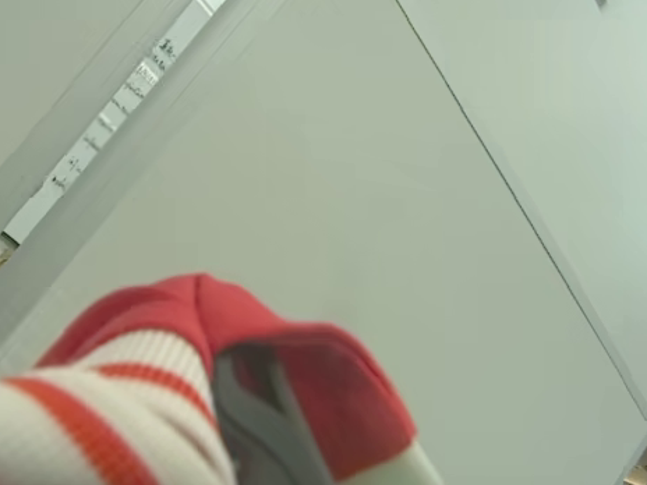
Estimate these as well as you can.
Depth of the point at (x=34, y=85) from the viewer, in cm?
47.1

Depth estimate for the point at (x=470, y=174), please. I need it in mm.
788

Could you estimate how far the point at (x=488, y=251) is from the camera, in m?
0.840

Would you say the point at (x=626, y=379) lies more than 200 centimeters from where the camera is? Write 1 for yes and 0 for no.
0

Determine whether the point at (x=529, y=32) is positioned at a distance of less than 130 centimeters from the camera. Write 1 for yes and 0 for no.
1

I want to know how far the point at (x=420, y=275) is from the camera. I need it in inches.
30.6

